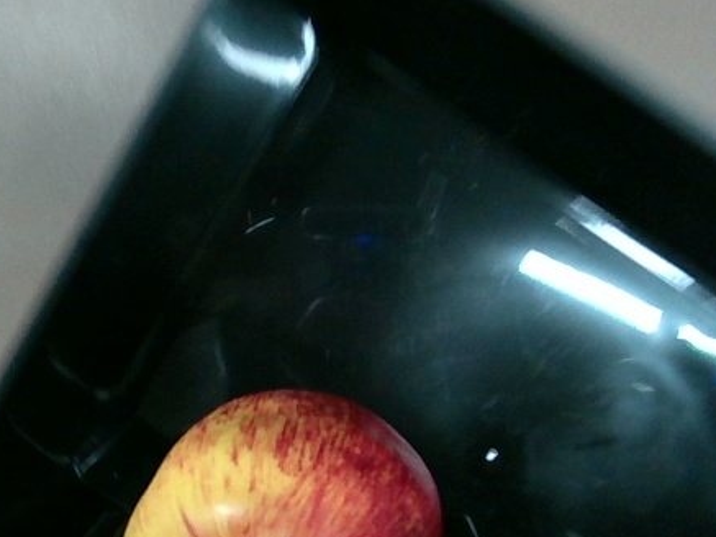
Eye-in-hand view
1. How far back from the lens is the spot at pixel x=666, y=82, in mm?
Around 256mm.
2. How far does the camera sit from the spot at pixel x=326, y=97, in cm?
25.9cm, roughly.
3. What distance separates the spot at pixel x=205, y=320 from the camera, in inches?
Somewhere near 10.5in.
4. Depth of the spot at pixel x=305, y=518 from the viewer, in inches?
4.6in, roughly.
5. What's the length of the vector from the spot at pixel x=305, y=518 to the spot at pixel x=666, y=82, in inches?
roughly 8.8in
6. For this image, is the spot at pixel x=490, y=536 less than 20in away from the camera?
yep
